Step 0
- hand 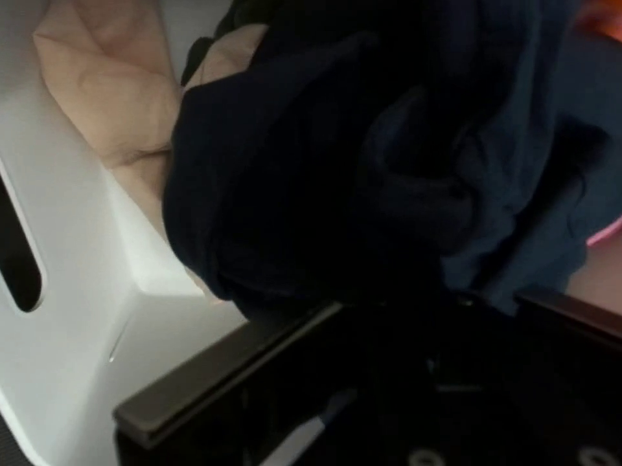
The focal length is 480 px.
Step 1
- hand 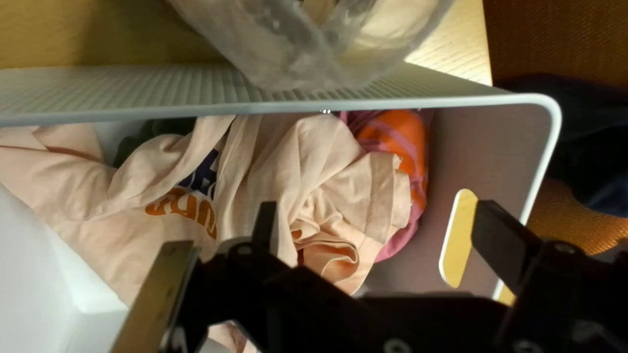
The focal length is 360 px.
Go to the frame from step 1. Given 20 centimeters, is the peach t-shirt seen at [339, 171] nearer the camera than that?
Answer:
no
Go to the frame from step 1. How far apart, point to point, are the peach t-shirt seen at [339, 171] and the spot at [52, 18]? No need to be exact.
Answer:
approx 25 centimeters
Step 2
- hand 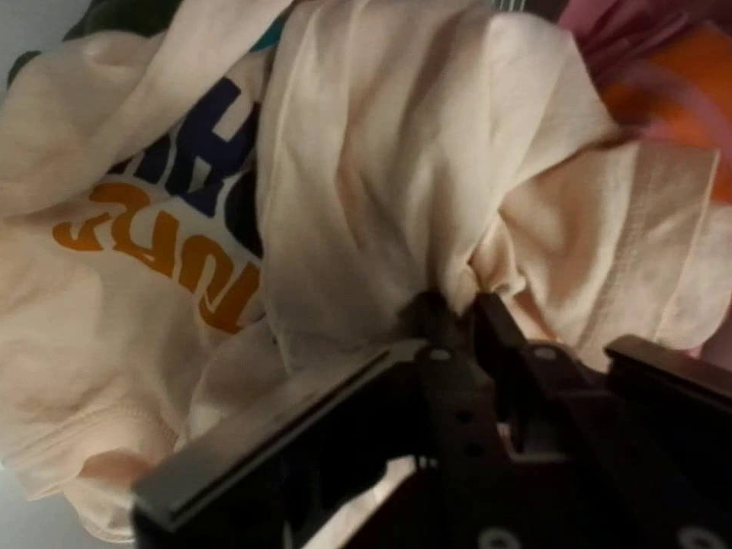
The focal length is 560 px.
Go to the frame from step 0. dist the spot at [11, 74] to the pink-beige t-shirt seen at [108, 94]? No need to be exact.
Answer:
About 5 centimeters.
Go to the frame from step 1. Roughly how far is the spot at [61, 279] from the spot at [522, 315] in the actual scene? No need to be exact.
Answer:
Best guess: 42 centimeters.
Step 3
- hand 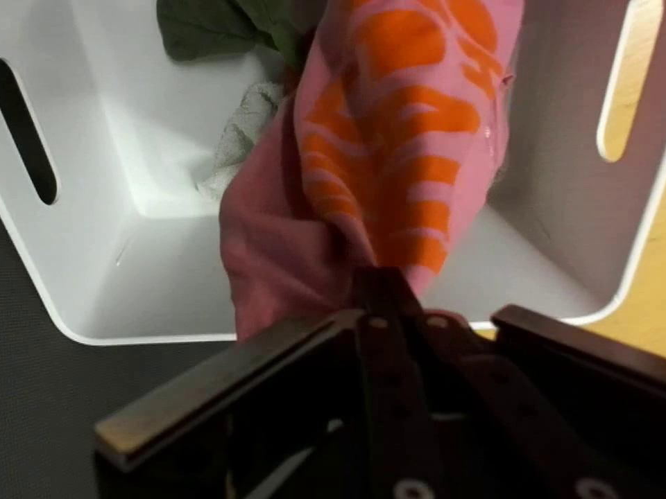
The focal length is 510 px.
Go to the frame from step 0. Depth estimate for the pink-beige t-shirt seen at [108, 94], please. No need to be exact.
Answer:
Roughly 29 centimeters.
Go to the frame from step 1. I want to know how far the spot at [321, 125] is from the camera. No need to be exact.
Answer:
Somewhere near 28 centimeters.
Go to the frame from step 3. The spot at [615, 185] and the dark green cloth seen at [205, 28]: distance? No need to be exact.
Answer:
It comes to 29 centimeters.
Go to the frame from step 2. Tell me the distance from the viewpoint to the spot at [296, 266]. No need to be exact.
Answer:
The spot at [296, 266] sits about 16 centimeters away.
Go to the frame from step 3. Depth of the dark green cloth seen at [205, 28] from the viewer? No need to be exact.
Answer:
I'd say 36 centimeters.
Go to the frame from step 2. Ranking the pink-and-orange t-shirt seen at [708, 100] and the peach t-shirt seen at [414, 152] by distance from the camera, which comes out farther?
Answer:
The pink-and-orange t-shirt is farther.
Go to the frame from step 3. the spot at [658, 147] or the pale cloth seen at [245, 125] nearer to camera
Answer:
The nearer one is the spot at [658, 147].
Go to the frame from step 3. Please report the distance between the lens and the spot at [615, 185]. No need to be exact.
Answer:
32 centimeters, roughly.
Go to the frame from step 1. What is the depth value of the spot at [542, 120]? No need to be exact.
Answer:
Looks like 22 centimeters.
